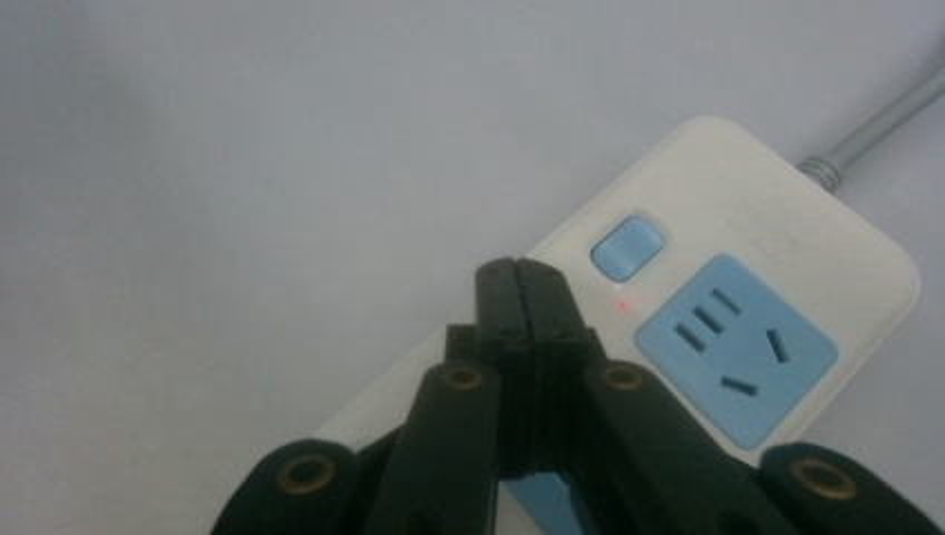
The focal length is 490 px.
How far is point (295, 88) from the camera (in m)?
0.173
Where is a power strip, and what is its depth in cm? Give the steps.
Location: (743, 288)
Edges: (615, 182), (847, 381)
Size in pixels = sqrt((847 - 615)^2 + (381 - 182)^2) = 306 px
True size ≈ 6.9 cm
Depth = focal length * true size / size in pixels = 490 * 6.9 / 306 = 11.0 cm
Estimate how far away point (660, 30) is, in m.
0.178
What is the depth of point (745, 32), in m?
0.177
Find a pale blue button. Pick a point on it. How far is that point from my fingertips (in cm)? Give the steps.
Where the fingertips would meet: pixel (509, 304), depth ≈ 11.2 cm
Pale blue button: pixel (631, 244), depth ≈ 12.0 cm
Forward = object depth - fingertip depth = 12.0 - 11.2 = 0.8 cm
Right of the fingertips ≈ 3.1 cm
Down from the fingertips ≈ -1.4 cm
Distance = sqrt(forward^2 + right^2 + down^2) = sqrt(0.8^2 + 3.1^2 + (-1.4)^2) = 3.5 cm
